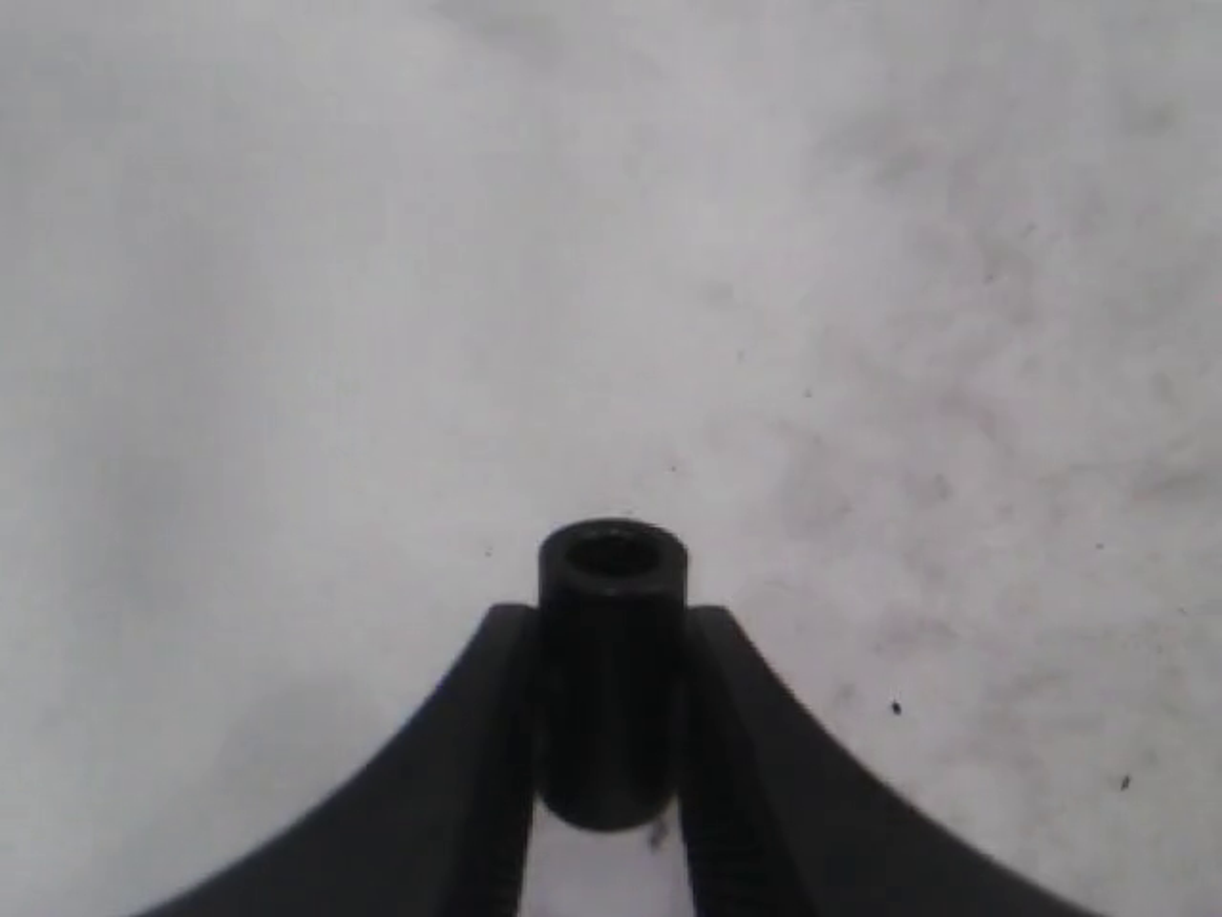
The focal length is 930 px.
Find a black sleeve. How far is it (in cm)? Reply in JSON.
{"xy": [613, 658], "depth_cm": 10.4}
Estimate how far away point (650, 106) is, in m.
0.190
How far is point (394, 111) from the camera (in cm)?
18.1
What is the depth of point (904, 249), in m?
0.194
